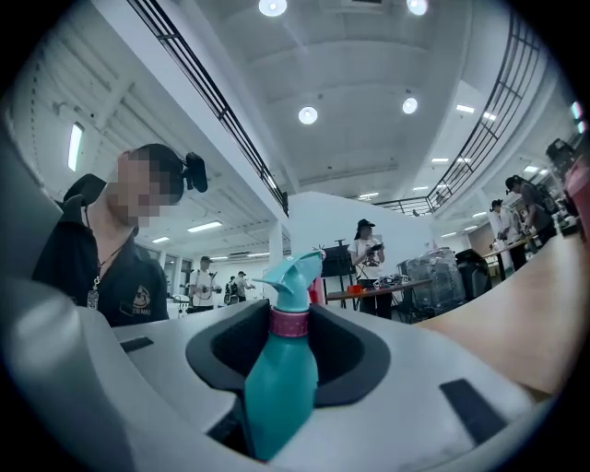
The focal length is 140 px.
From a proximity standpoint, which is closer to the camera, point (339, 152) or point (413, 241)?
point (413, 241)

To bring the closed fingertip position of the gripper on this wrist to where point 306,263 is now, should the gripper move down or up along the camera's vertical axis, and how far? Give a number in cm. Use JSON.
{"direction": "up", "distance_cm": 3.0}

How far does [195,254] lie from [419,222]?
6.84m

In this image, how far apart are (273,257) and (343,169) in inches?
159.23

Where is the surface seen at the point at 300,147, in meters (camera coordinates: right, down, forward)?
(0.277, -2.666, 3.961)

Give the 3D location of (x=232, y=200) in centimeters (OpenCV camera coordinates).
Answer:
(-116.4, -64.5, 261.2)

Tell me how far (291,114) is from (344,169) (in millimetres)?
2596

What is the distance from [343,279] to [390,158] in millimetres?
4471

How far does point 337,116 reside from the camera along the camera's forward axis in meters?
3.01

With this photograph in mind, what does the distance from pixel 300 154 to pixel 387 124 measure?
111.28 inches

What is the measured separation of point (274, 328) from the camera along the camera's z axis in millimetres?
87

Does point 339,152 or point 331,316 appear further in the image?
point 339,152

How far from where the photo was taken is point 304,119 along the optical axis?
123.99 inches

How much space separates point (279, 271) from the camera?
0.314ft

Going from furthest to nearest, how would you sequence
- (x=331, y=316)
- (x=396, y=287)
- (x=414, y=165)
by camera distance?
(x=414, y=165) → (x=396, y=287) → (x=331, y=316)

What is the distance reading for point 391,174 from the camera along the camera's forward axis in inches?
175.67

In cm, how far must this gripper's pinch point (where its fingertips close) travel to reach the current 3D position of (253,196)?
246.8

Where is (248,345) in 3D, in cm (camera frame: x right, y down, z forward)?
(-2.6, 6.8, 6.9)

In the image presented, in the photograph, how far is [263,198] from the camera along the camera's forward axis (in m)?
2.50

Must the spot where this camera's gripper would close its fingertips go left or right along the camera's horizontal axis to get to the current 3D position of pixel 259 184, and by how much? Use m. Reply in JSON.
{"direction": "left", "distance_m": 0.562}

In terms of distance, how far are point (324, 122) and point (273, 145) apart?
5.246 ft

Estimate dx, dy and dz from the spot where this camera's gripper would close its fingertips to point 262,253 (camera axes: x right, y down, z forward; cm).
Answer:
(-91.2, 61.8, 421.5)

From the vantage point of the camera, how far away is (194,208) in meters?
2.73

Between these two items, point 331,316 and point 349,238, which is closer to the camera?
point 331,316

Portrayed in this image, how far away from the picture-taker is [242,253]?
4382mm

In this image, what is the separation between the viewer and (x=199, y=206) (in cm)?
266.4

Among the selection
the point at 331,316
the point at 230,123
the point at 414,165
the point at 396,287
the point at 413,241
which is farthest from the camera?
the point at 414,165
